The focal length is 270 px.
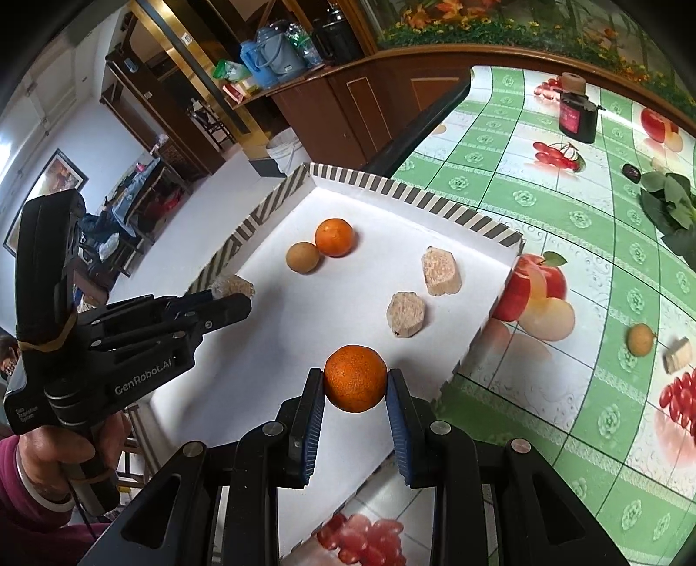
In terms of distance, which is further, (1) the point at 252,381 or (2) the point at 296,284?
(2) the point at 296,284

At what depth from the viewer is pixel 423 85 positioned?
2.771 ft

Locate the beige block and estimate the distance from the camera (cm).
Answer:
[233, 285], 17.6 cm

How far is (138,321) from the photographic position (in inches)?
5.70

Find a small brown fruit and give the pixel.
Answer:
(640, 338)

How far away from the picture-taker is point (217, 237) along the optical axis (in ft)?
6.236

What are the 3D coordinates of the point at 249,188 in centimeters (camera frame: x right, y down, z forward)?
(-89.4, -106.6, 207.8)

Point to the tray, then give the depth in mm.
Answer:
[370, 218], 235 mm

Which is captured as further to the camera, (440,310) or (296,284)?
(296,284)

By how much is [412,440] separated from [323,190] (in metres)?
0.266

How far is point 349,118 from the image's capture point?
108.7 cm

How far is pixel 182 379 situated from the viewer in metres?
0.230

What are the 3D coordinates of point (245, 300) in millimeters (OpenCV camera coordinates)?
(-72, -7, 176)

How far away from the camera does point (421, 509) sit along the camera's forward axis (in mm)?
128

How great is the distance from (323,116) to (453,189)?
1.259m

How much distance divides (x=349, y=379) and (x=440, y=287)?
100 millimetres

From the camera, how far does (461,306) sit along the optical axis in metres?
0.176

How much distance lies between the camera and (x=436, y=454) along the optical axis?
0.069m

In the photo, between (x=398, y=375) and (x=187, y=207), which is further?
(x=187, y=207)

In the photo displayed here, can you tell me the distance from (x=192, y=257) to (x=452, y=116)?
2.221 metres
